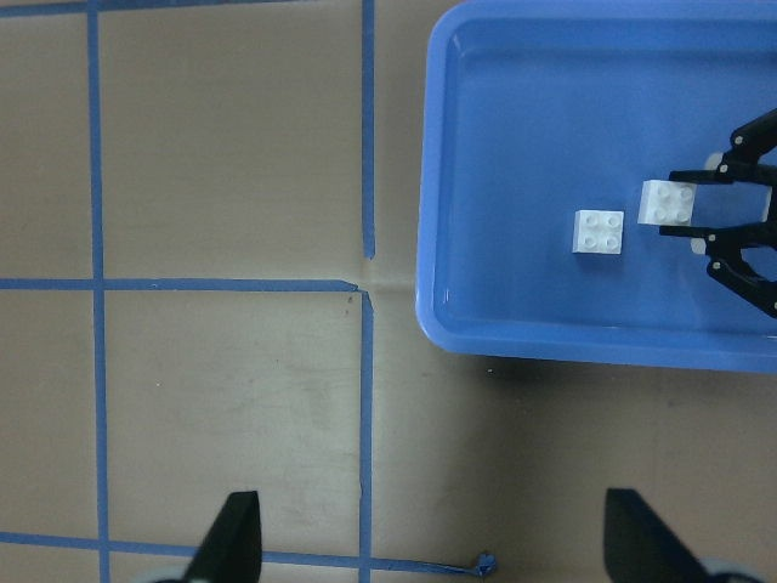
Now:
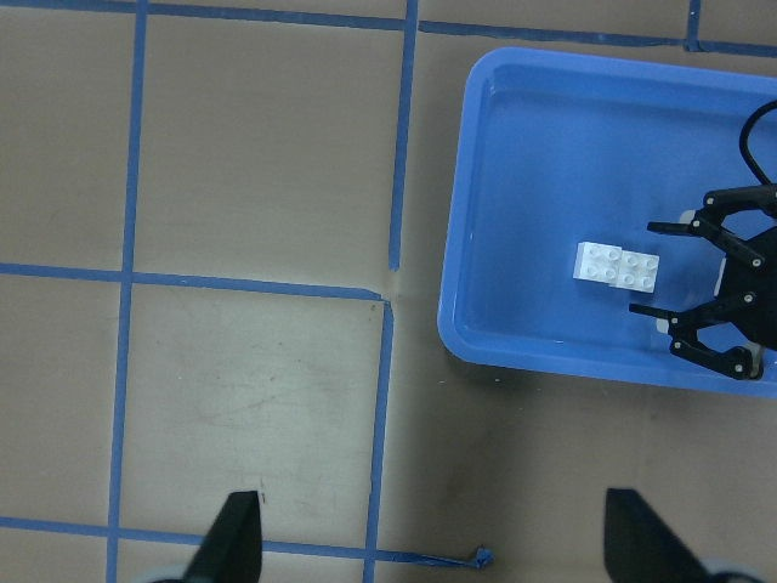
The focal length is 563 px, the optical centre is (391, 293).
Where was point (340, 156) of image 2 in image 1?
[304, 139]
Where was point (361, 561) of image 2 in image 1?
[355, 570]
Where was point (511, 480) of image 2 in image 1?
[513, 479]
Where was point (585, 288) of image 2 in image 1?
[585, 261]
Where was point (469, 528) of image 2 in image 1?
[470, 533]
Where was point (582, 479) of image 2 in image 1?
[592, 475]
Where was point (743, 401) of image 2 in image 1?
[775, 380]
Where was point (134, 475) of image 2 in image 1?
[120, 487]
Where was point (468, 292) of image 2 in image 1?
[450, 276]
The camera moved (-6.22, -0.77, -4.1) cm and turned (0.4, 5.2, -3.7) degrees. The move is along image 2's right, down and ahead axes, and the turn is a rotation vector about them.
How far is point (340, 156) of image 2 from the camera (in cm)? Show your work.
In image 1: (304, 139)
Lens distortion: small
Without the rotation = (304, 139) rotated by (-0.4, -5.2, 3.7) degrees = (261, 134)
Parallax in x = 261 − 340 = -79 px
Pixels from centre = 261 − 391 = -130 px
Depth = (focal length × move right − pixels from centre × move ahead) ÷ parallax = (563 × (-6.22) − (-130) × (-4.1)) ÷ (-79) = (-3501.86 − 533) ÷ (-79) = -4034.86 ÷ (-79) = 51.1 cm
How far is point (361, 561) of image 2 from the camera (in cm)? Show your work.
In image 1: (355, 570)
Lens distortion: small
Without the rotation = (355, 570) rotated by (-0.4, -5.2, 3.7) degrees = (285, 574)
Parallax in x = 285 − 361 = -76 px
Pixels from centre = 285 − 391 = -106 px
Depth = (focal length × move right − pixels from centre × move ahead) ÷ parallax = (563 × (-6.22) − (-106) × (-4.1)) ÷ (-76) = (-3501.86 − 434.6) ÷ (-76) = -3936.46 ÷ (-76) = 51.8 cm
